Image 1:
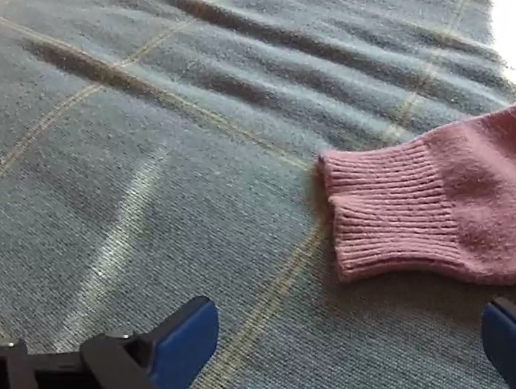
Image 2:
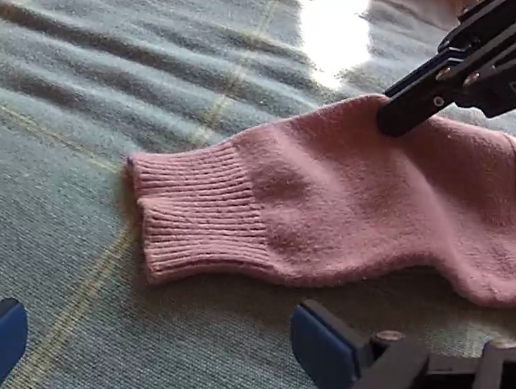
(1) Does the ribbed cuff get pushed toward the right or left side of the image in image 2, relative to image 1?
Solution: Left.
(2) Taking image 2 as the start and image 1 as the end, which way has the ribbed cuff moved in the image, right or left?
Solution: Right.
